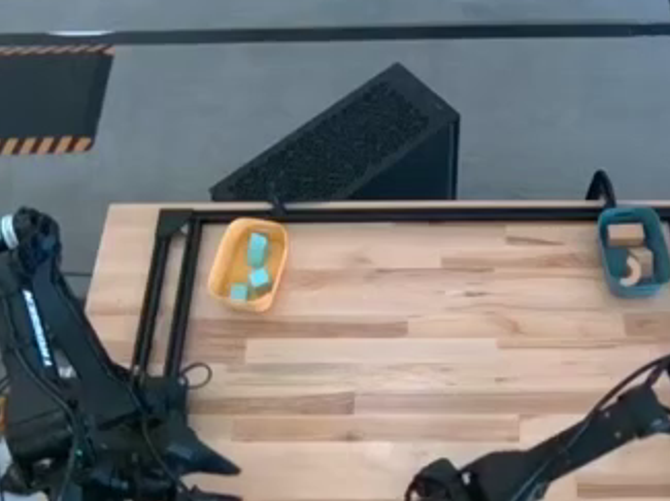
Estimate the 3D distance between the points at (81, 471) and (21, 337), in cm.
15.6
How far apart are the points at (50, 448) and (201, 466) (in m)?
0.192
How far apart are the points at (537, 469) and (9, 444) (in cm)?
54.8
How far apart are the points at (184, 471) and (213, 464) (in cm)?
3.7
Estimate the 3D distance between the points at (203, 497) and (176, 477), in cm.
4.1
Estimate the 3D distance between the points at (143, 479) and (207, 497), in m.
0.078
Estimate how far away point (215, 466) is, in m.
0.831
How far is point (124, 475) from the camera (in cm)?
73.3
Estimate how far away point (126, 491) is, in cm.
74.0
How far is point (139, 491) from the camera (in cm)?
74.6
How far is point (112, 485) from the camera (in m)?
0.730
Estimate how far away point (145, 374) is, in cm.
96.0
